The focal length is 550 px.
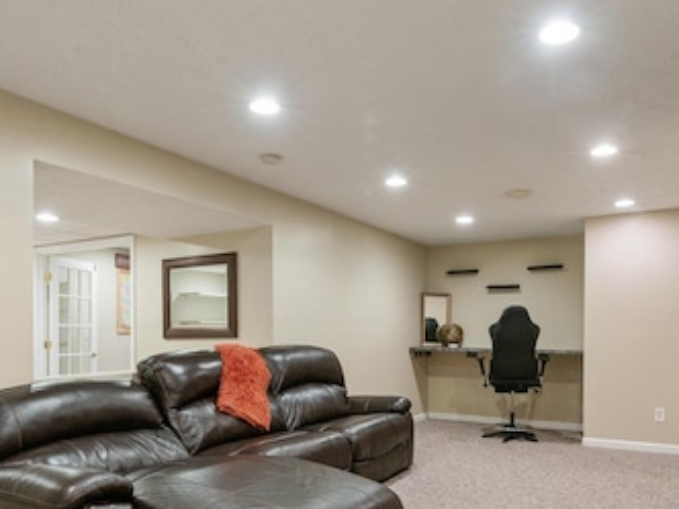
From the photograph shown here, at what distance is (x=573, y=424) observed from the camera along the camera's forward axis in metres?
6.07

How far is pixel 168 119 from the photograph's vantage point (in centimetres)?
340

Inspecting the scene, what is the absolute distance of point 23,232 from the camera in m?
3.04

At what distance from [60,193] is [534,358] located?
4477 millimetres

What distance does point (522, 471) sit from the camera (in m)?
4.25

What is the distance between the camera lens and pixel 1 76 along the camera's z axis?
9.49ft

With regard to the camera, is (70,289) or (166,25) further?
(70,289)

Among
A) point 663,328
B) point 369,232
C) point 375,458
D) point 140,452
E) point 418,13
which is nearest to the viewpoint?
point 418,13

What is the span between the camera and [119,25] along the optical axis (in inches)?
94.9

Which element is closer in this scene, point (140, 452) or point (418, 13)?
point (418, 13)

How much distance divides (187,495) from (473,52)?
221 centimetres

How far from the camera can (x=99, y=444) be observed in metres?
2.84

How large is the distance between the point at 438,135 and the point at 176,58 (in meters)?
1.58

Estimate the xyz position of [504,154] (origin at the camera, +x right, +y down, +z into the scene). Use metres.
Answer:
(1.13, -0.66, 3.78)

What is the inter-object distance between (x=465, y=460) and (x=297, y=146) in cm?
299

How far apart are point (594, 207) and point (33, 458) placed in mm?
4807

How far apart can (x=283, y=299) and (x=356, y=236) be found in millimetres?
1446

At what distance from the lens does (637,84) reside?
8.99ft

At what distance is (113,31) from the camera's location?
246 cm

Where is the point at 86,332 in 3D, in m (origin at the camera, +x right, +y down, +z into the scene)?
(-3.09, 1.00, 6.93)

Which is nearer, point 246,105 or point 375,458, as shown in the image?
point 246,105

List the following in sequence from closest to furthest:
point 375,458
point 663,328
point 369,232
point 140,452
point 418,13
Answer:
1. point 418,13
2. point 140,452
3. point 375,458
4. point 663,328
5. point 369,232

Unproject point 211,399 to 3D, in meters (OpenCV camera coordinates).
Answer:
(-0.84, 0.98, 3.62)
